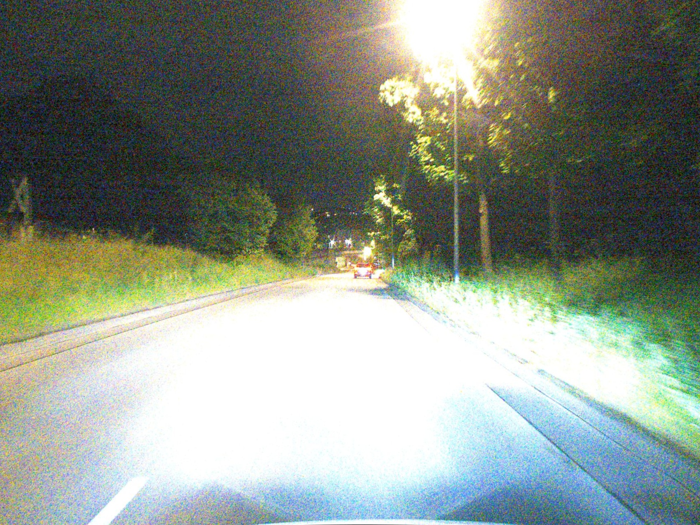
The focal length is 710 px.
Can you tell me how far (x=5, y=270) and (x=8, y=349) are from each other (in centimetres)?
496

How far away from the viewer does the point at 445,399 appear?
799 centimetres

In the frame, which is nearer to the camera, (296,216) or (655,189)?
(655,189)

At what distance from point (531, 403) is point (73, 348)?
8144mm

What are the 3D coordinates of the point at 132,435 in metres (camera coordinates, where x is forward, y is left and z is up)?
(6.18, 1.89, -1.44)

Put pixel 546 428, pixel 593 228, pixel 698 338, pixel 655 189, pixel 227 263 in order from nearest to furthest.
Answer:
pixel 546 428 < pixel 698 338 < pixel 655 189 < pixel 593 228 < pixel 227 263

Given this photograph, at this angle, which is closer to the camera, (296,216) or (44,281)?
(44,281)

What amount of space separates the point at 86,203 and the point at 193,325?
49.7m

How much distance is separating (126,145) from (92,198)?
10.4m

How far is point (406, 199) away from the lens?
1423 inches

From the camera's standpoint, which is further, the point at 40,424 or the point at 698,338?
the point at 698,338

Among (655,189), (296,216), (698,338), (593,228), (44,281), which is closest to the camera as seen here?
(698,338)

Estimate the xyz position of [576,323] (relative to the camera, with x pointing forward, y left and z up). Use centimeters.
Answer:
(925, -298, -77)

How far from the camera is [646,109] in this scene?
825 inches

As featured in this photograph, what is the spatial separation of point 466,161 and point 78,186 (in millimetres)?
42263

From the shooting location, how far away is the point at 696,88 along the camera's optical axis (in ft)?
27.5

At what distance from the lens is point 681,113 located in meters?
19.4

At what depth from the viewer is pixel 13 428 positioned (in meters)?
6.50

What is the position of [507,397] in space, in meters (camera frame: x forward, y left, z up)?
(8.17, -1.82, -1.49)

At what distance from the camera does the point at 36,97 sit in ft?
178

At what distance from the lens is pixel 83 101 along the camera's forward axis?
177 ft

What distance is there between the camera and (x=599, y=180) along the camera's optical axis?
29.0 meters

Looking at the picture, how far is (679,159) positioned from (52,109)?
45677 mm
